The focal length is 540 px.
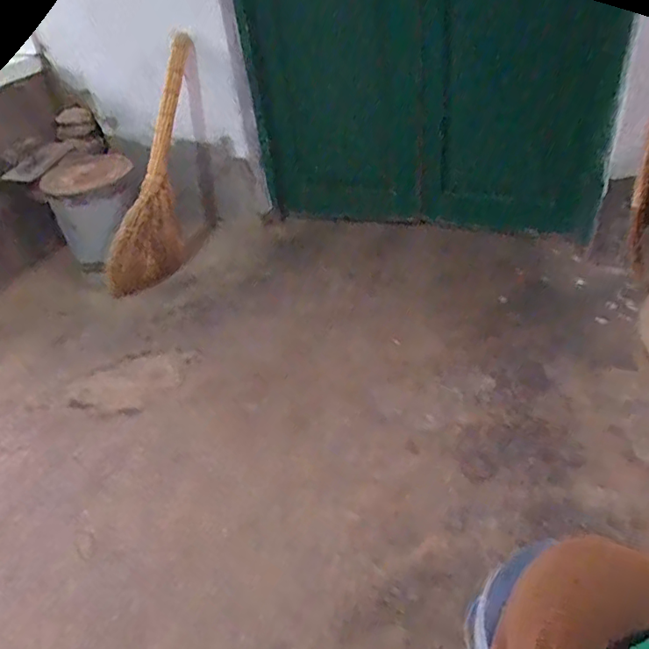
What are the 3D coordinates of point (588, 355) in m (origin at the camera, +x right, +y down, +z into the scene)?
(0.567, 0.067, 1.168)

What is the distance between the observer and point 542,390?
111.0 cm

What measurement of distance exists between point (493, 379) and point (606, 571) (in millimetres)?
776

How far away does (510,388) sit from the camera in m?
1.134

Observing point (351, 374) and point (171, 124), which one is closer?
point (351, 374)

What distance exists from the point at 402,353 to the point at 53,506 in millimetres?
791

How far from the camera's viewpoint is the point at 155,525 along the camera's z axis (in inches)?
37.25

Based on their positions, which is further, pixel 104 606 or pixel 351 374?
pixel 351 374

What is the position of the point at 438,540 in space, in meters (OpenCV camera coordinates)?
(0.183, 0.349, 0.878)

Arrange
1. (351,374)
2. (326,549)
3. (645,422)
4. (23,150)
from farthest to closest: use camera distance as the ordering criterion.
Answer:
(23,150) > (351,374) > (645,422) > (326,549)

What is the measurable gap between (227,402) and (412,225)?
2.554 ft

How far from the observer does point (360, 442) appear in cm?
105.9

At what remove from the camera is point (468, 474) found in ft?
3.151

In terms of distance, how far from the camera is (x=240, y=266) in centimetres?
173.0

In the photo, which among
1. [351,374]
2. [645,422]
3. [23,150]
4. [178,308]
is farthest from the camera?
[23,150]

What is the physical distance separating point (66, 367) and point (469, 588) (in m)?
1.033

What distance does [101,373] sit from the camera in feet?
4.265

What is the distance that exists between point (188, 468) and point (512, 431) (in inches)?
24.34

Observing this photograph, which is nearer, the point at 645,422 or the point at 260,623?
the point at 260,623

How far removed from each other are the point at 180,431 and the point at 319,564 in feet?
1.359

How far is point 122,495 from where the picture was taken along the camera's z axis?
100.5 centimetres

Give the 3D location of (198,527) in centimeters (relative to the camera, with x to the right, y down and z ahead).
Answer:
(-21.6, 34.8, 93.4)

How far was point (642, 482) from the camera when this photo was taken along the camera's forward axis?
0.926 meters
